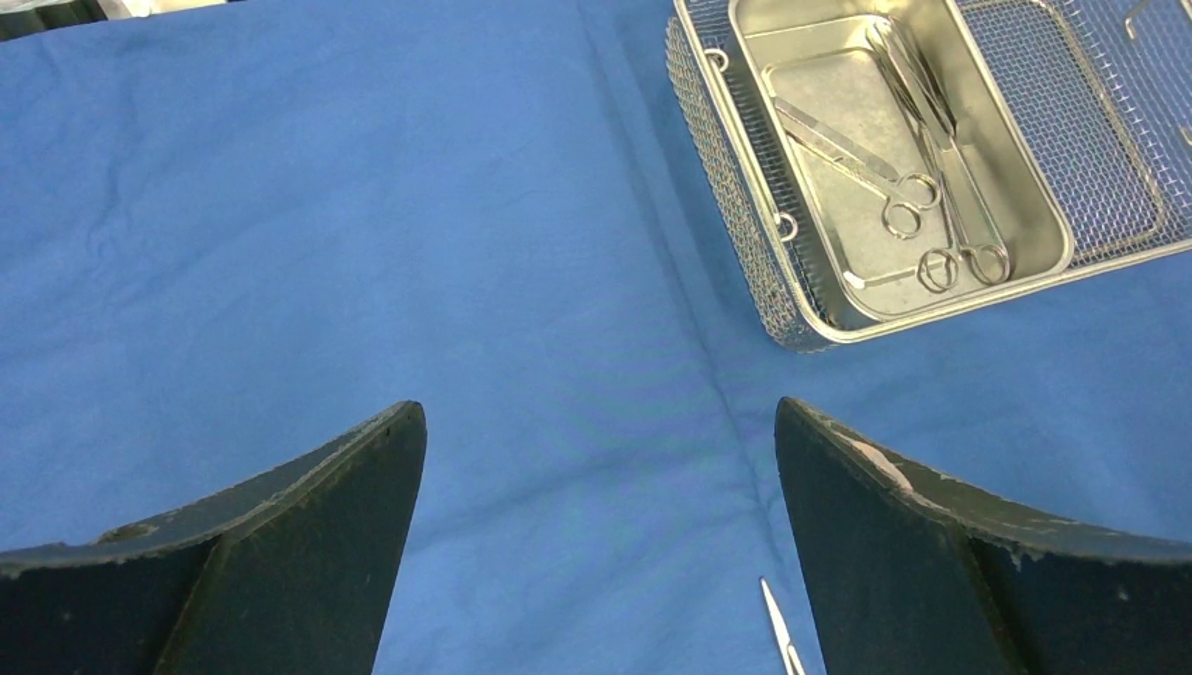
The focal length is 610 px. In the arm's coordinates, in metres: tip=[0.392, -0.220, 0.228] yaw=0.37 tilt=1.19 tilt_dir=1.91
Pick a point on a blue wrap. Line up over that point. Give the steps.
Blue wrap: at (350, 211)
Where the gripper would land: (570, 480)
Gap right in the image ≈ -0.138 m
Gap up in the image ≈ 0.163 m
Image right, in the arm's axes = (cos(yaw), sin(yaw)) = (cos(0.37), sin(0.37)) = (0.932, 0.362)
Image up, in the arm's axes = (-sin(yaw), cos(yaw)) = (-0.362, 0.932)
Move = gap right × image right + gap up × image up = -0.138 × (0.932, 0.362) + 0.163 × (-0.362, 0.932) = (-0.188, 0.102) m
Target = tip + move = (0.392, -0.220) + (-0.188, 0.102) = (0.204, -0.118) m
Distance to move = √((-0.188)² + 0.102²) = 0.214 m
Lined up before the move (within 0.02 m)? 0.214 ≥ 0.02, so no
